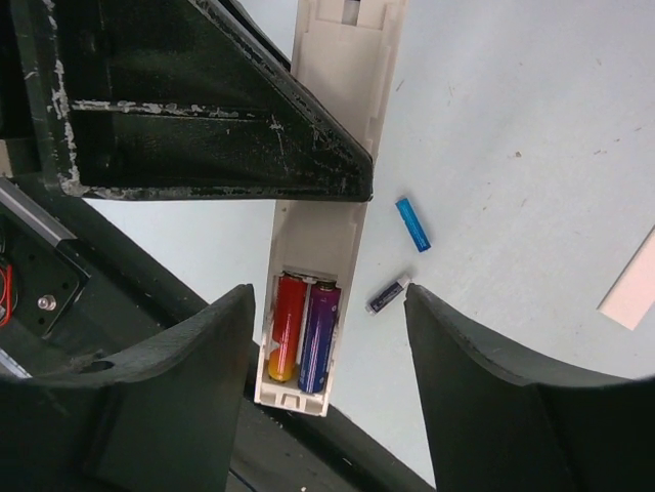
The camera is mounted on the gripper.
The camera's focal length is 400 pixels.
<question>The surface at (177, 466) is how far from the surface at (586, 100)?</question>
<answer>Somewhere around 34.5 cm.</answer>
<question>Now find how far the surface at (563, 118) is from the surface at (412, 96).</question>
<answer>Around 11.4 cm.</answer>
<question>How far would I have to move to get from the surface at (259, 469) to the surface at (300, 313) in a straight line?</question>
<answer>Approximately 26.5 cm.</answer>
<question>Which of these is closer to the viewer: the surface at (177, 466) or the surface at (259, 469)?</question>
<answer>That's the surface at (177, 466).</answer>
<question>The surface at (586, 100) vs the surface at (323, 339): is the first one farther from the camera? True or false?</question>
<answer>true</answer>
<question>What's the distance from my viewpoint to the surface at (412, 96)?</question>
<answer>Roughly 31.2 cm.</answer>
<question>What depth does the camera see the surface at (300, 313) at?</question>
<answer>It's 14.3 cm away.</answer>
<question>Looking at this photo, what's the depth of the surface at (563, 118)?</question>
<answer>29.8 cm from the camera.</answer>
